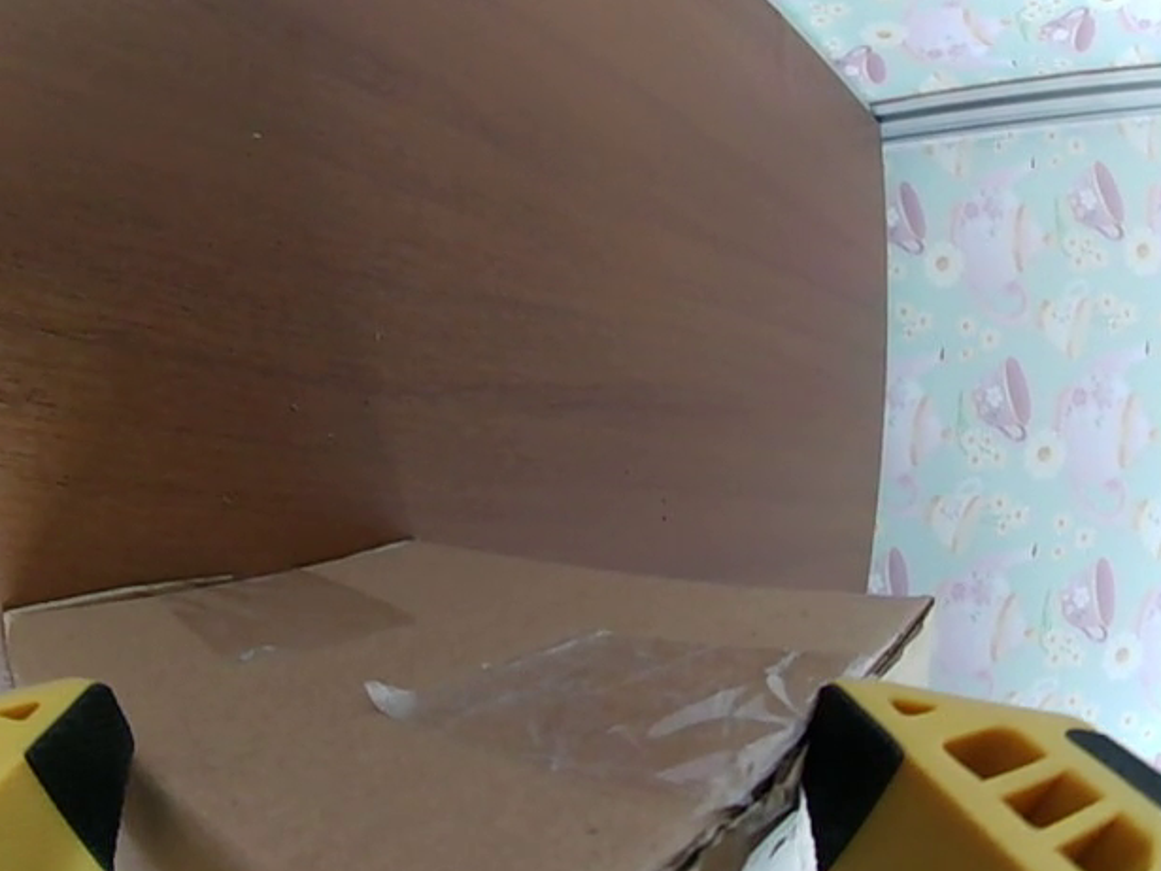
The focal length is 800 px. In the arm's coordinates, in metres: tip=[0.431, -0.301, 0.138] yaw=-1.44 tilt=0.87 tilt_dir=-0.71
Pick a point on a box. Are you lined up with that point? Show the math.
Box: at (403, 715)
Spot straight below the gripper: (489, 725)
Error right in the image ≈ 0.005 m, after correcting for the viewing angle (in raw pixels, the point is left of the landing spot)
Error up in the image ≈ -0.008 m
Image right, in the arm's axes = (cos(yaw), sin(yaw)) = (cos(-1.44), sin(-1.44)) = (0.130, -0.991)
Image up, in the arm's axes = (-sin(yaw), cos(yaw)) = (0.991, 0.130)
Move = error right × image right + error up × image up = 0.005 × (0.130, -0.991) + (-0.008) × (0.991, 0.130) = (-0.007, -0.006) m
Target = tip + move = (0.431, -0.301) + (-0.007, -0.006) = (0.424, -0.307) m
Length of the move = √((-0.007)² + (-0.006)²) = 0.009 m
Lined up (within 0.02 m)? 0.009 < 0.02, so yes
